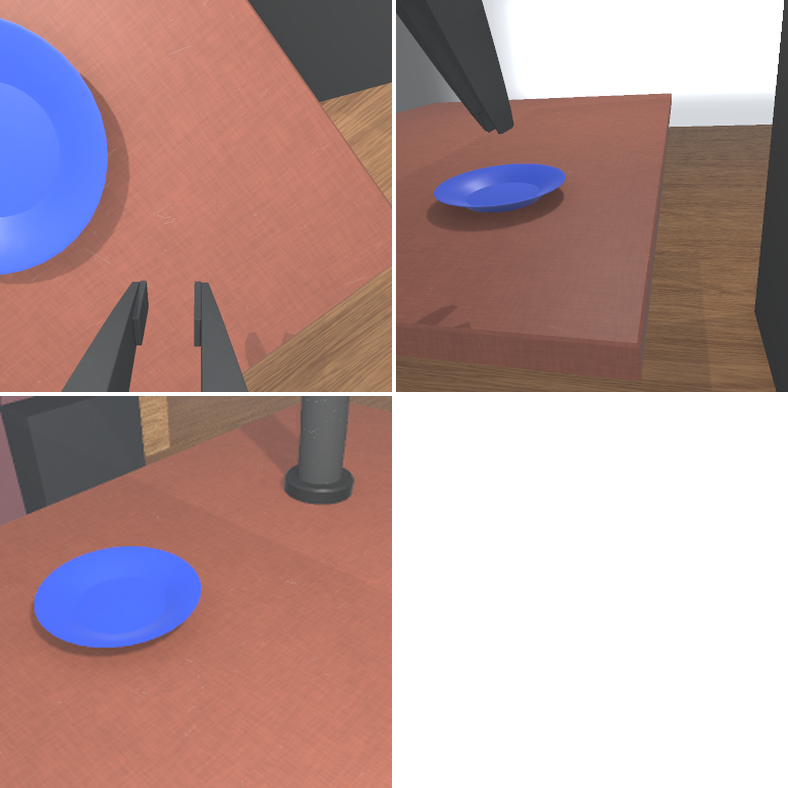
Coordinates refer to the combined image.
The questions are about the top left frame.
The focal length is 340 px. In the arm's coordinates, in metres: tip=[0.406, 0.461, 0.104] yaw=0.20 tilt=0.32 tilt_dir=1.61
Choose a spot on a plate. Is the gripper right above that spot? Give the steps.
Plate: pixel (7, 147)
Going straight down, the gripper lands at: (175, 224)
Error right in the picture ≈ -0.110 m
Error up in the picture ≈ 0.053 m
Picture right, in the arm's axes = (cos(yaw), sin(yaw)) = (cos(0.20), sin(0.20)) = (0.980, 0.199)
Picture up, in the arm's axes = (-sin(yaw), cos(yaw)) = (-0.199, 0.980)
Move = error right × picture right + error up × picture up = -0.110 × (0.980, 0.199) + 0.053 × (-0.199, 0.980) = (-0.118, 0.030) m
Goal = tip + move = (0.406, 0.461) + (-0.118, 0.030) = (0.288, 0.491) m
Length of the move = √((-0.118)² + 0.030²) = 0.122 m
Lined up (within 0.02 m)? 0.122 ≥ 0.02, so no
